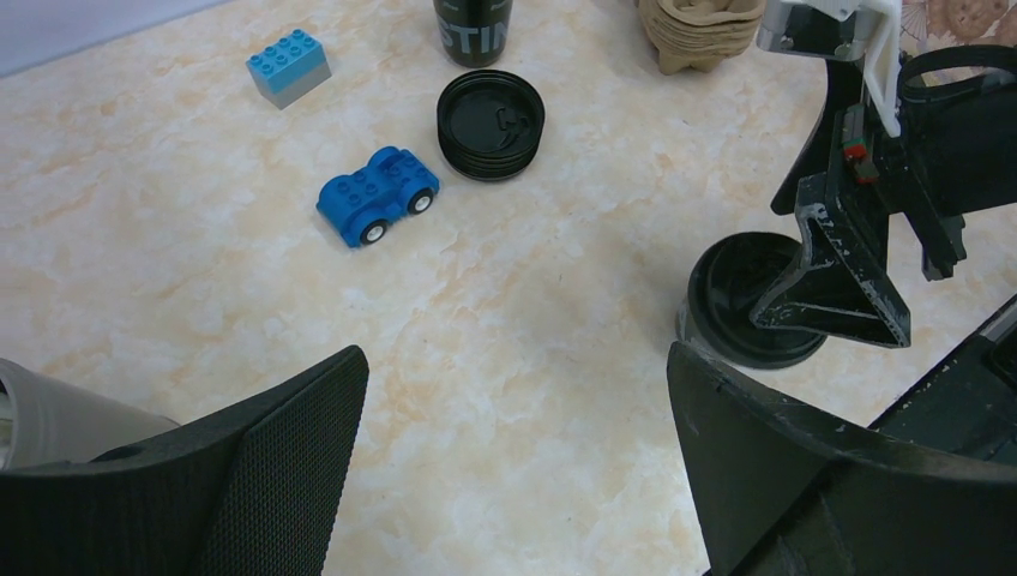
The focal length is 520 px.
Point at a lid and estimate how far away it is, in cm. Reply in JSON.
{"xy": [488, 102], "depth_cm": 46.0}
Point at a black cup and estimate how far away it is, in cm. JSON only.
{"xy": [471, 53], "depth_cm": 51.0}
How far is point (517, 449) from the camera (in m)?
0.372
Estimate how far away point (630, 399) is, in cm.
39.2
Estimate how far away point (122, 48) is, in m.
0.524
